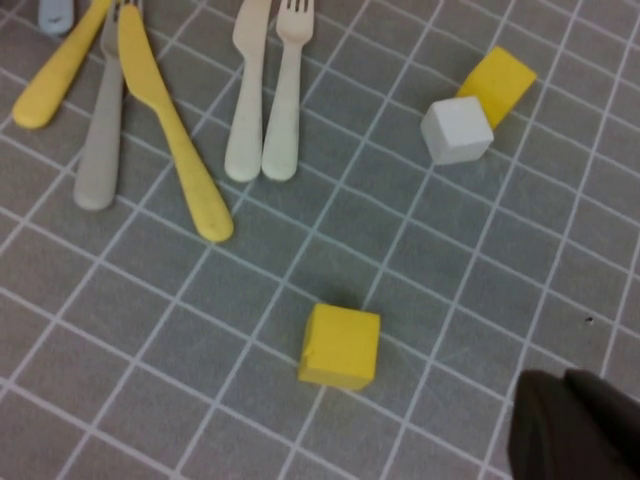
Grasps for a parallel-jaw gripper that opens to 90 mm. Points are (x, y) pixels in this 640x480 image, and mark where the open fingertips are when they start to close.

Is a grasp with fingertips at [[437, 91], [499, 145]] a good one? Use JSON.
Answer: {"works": true}

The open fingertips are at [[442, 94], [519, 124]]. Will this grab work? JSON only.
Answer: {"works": true}

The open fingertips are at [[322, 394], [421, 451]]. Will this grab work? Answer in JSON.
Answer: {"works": false, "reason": "finger_hits_object"}

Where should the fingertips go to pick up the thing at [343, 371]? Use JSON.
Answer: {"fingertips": [[282, 342], [384, 362]]}

